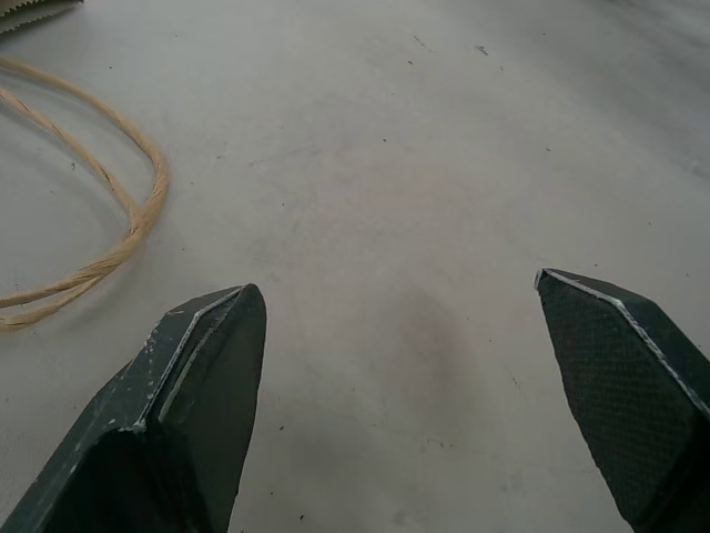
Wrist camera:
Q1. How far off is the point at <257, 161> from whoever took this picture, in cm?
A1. The depth is 15.4 cm.

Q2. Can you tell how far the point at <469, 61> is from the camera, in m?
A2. I'd estimate 0.228 m.

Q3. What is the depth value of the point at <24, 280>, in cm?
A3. It's 11.1 cm away.

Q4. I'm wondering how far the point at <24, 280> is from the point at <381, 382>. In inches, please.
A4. Estimated: 3.8 in.

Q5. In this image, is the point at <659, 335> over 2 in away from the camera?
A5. yes

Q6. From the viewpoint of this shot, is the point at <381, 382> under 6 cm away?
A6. no

